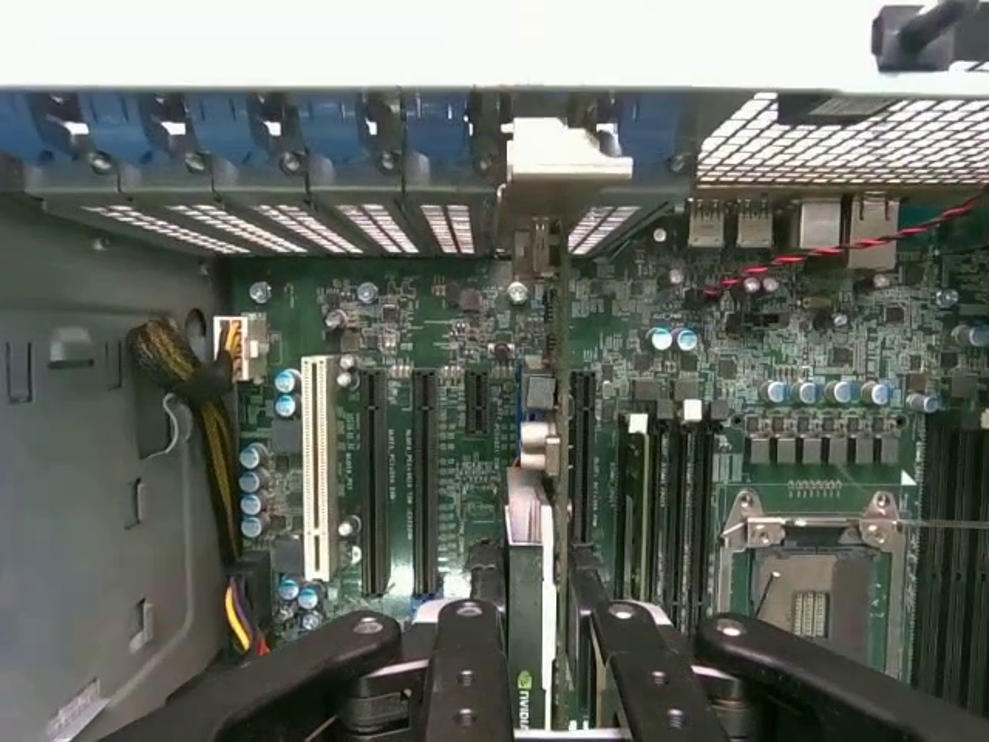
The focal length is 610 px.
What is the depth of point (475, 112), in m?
0.124
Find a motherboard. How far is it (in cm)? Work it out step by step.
Location: (747, 436)
Opposite edges: (238, 415), (927, 445)
Apparent span = √((927 - 238)² + (445 - 415)²) = 690 px
True span ≈ 27.6 cm
Depth = focal length · true span / apparent span = 610 · 27.6 / 690 = 24.4 cm
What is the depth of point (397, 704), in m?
0.095
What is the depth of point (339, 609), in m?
0.244
